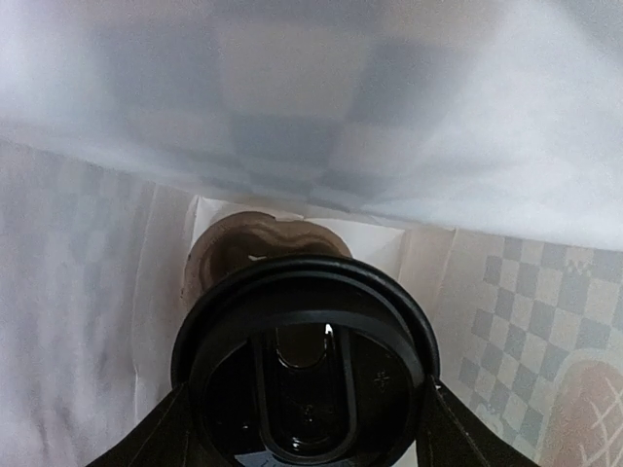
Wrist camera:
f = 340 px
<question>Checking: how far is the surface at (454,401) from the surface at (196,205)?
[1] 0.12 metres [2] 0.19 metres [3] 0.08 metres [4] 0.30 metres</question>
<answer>2</answer>
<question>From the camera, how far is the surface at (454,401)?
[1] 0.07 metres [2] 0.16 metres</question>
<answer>1</answer>
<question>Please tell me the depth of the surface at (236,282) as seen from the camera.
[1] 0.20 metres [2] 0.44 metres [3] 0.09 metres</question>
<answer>3</answer>
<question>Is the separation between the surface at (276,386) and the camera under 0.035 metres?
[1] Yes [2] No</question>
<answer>2</answer>
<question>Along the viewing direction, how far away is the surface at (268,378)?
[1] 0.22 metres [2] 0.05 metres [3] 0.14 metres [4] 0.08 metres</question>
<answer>4</answer>
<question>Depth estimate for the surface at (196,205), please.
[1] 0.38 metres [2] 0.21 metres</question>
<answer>2</answer>
